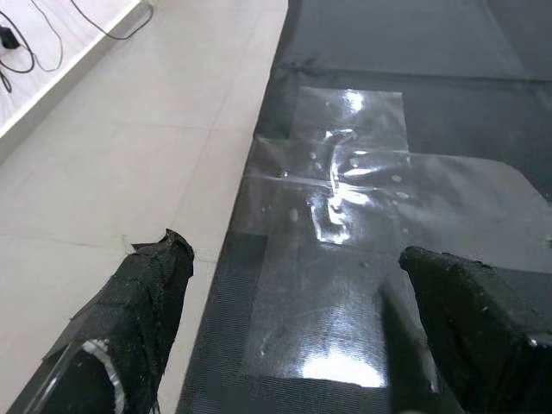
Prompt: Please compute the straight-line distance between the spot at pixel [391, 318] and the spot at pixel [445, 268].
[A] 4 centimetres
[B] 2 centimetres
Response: [A] 4 centimetres

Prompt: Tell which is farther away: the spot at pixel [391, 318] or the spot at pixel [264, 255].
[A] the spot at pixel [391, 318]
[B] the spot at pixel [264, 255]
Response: [B] the spot at pixel [264, 255]

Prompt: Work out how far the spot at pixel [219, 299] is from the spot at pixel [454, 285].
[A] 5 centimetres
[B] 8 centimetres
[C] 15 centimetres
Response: [B] 8 centimetres

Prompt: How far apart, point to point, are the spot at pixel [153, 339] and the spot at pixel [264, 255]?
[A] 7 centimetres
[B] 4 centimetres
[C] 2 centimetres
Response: [A] 7 centimetres

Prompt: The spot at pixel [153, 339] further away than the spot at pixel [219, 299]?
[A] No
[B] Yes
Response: [A] No

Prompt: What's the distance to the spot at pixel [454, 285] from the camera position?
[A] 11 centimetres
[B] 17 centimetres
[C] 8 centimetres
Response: [C] 8 centimetres

